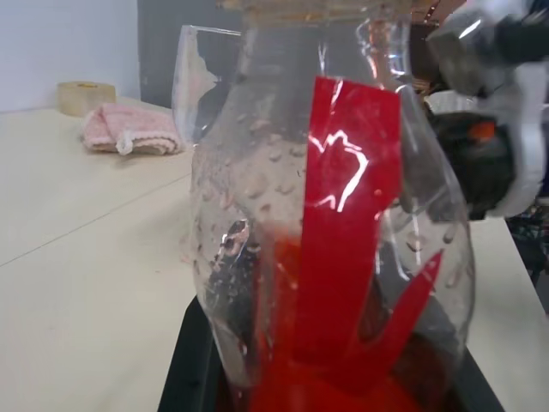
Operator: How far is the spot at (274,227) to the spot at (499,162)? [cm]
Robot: The distance is about 16.7 cm.
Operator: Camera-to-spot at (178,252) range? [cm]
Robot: Around 30.0 cm.
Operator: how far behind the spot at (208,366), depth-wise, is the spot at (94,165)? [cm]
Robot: It's 37.0 cm deeper.
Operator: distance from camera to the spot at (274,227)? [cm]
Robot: 6.7 cm.
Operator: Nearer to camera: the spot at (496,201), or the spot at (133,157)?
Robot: The spot at (496,201) sits closer.
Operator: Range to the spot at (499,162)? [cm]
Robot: About 17.9 cm.
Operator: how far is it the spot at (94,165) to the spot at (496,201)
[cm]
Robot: 43.4 cm
